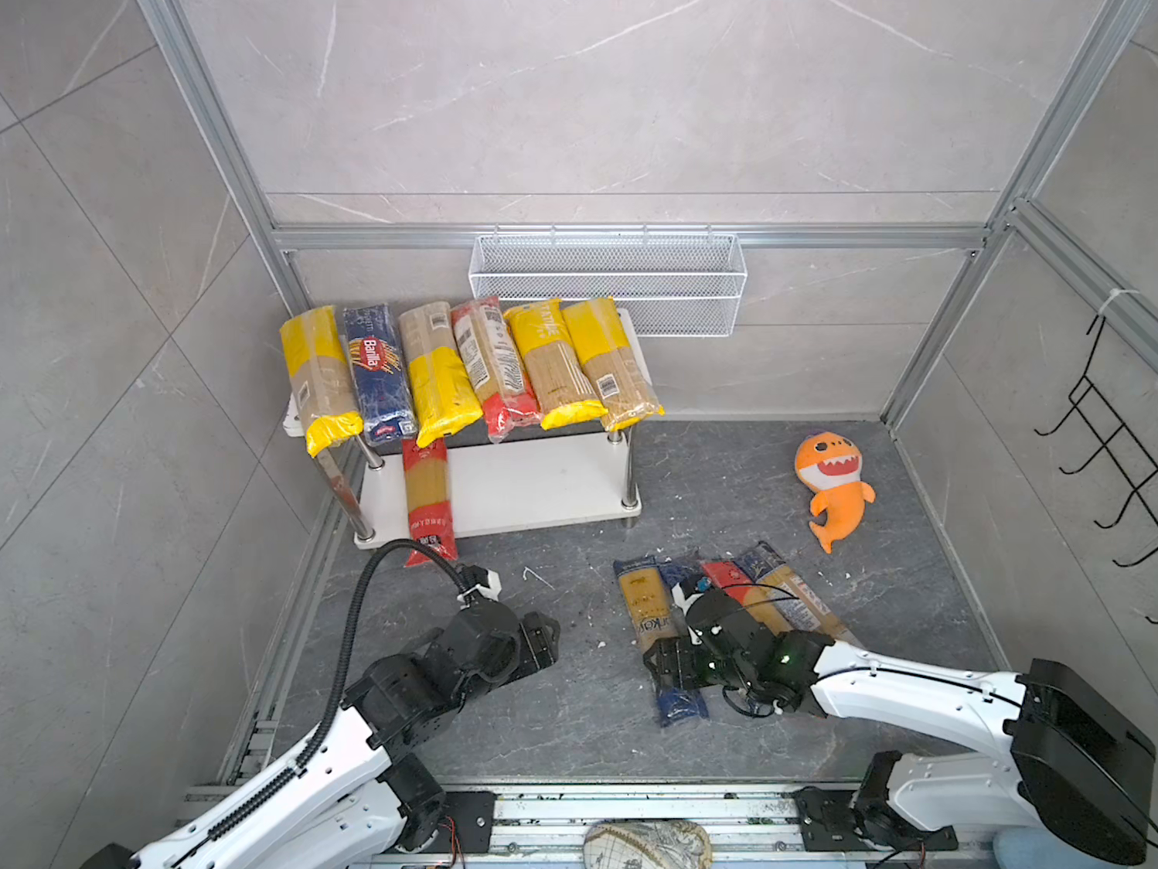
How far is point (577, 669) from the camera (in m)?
0.89
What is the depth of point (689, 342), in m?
1.12
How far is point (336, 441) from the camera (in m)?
0.71
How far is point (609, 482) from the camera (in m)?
1.05
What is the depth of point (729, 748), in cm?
81.2
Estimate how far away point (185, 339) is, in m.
0.75
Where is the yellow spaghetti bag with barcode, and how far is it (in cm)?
(621, 388), 74.0 cm
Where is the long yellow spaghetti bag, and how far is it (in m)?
(330, 415), 0.699 m
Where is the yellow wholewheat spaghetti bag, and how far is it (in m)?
(556, 370), 0.762 m
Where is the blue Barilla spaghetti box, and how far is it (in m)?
(386, 403), 0.709 m
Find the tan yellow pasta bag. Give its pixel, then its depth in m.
(444, 397), 0.729 m
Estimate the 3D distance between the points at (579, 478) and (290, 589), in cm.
56.6
